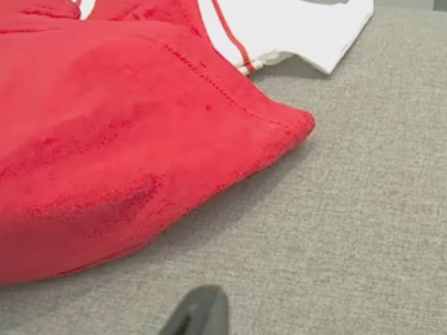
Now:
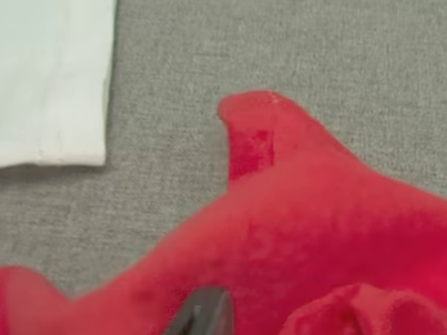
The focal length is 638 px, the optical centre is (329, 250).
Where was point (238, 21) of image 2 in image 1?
[424, 32]
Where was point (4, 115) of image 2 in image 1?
[310, 51]
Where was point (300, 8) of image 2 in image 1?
out of view
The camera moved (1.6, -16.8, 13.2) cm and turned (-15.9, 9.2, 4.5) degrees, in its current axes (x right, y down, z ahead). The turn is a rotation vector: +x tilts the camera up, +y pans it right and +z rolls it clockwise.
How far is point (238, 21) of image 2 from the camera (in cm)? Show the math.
Match in image 1: (424, 32)
Lens distortion: small
With the camera's turn undone = (424, 32) rotated by (15.9, -9.2, -4.5) degrees = (299, -193)
Parallax in y = -193 - 21 = -214 px
Pixels from centre = -193 - 250 = -443 px
Depth = (focal length · move down - pixels from centre · move ahead) / parallax = (638 · (-16.8) - (-443) · 13.2) / (-214) = (-10718.4 - (-5847.6)) / (-214) = -4870.8 / (-214) = 22.8 cm
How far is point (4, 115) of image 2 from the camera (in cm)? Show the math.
Match in image 1: (310, 51)
Lens distortion: small
With the camera's turn undone = (310, 51) rotated by (15.9, -9.2, -4.5) degrees = (169, -168)
Parallax in y = -168 - 115 = -283 px
Pixels from centre = -168 - 250 = -418 px
Depth = (focal length · move down - pixels from centre · move ahead) / parallax = (638 · (-16.8) - (-418) · 13.2) / (-283) = (-10718.4 - (-5517.6)) / (-283) = -5200.8 / (-283) = 18.4 cm
